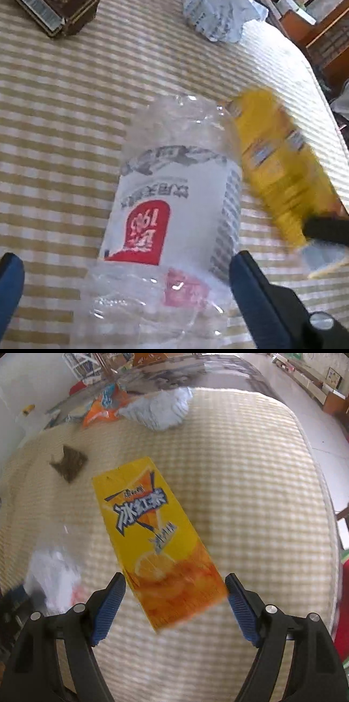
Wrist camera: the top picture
The red-and-white label at (163, 242) is at a depth of 121 mm.
The distance of the red-and-white label at (163, 242) from the spot at (46, 323) is about 60 mm.
In this image, the depth of the spot at (340, 208) is roughly 187 mm.
distance from the spot at (340, 208) to the spot at (117, 45) is roughly 187 mm
The 3D distance between the spot at (28, 281) and the spot at (158, 36) comes to 214 mm.
